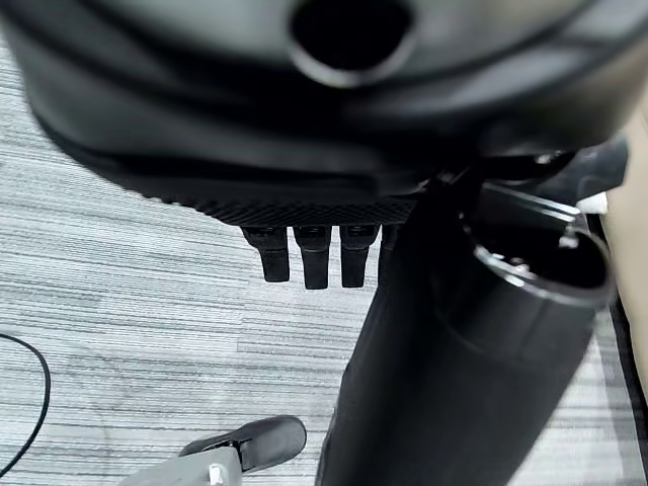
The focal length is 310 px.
What's the camera depth reading for the point at (161, 214)?
Answer:
23.9 inches, roughly.
Which is the more distant of the point at (372, 412) and the point at (81, 255)?
Answer:
the point at (81, 255)
Give me the range from the camera to the point at (45, 330).
Answer:
Somewhere near 20.8 inches.
What's the range from the camera to the point at (16, 60)?
Answer:
Roughly 1.9 inches from the viewpoint.
